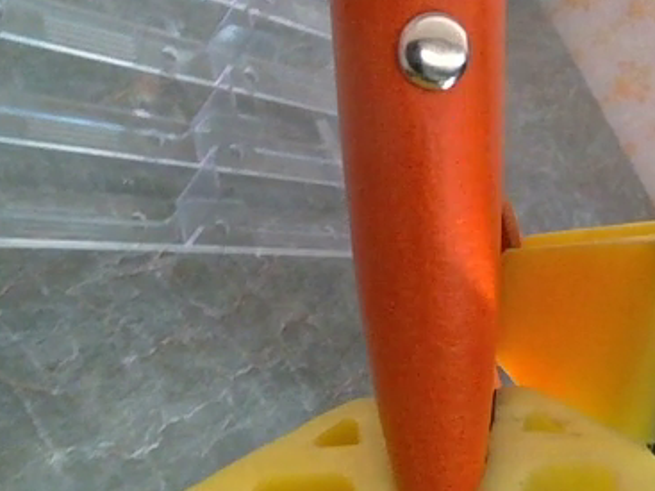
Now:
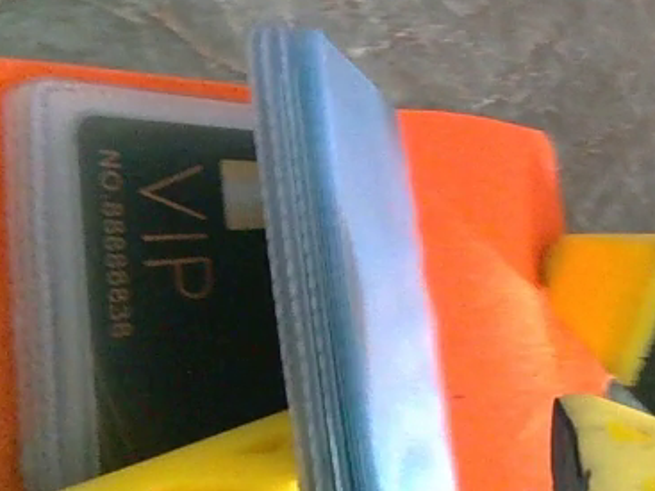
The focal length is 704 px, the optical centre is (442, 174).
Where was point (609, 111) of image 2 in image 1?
[364, 356]
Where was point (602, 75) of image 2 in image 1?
[356, 331]
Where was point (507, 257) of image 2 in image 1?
moved
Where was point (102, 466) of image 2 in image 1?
on the gripper
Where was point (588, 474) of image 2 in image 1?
on the gripper
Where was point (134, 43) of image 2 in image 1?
out of view
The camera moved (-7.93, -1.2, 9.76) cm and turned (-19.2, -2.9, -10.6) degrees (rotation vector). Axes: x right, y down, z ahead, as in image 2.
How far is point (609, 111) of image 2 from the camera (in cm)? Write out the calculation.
Match in image 1: (364, 356)
Lens distortion: small
With the camera's turn undone = (364, 356) rotated by (19.2, 2.9, 10.6) degrees = (392, 103)
Shift in x = 392 - 609 = -217 px
Pixels from centre = 392 - 442 = -50 px
Depth = (focal length * move right - pixels from centre * move ahead) / shift = (704 * (-7.93) - (-50) * 9.76) / (-217) = (-5582.72 - (-488)) / (-217) = -5094.72 / (-217) = 23.5 cm
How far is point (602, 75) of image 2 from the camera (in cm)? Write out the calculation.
Match in image 1: (356, 331)
Lens distortion: small
With the camera's turn undone = (356, 331) rotated by (19.2, 2.9, 10.6) degrees = (388, 78)
Shift in x = 388 - 602 = -214 px
Pixels from centre = 388 - 442 = -54 px
Depth = (focal length * move right - pixels from centre * move ahead) / shift = (704 * (-7.93) - (-54) * 9.76) / (-214) = (-5582.72 - (-527.04)) / (-214) = -5055.68 / (-214) = 23.6 cm
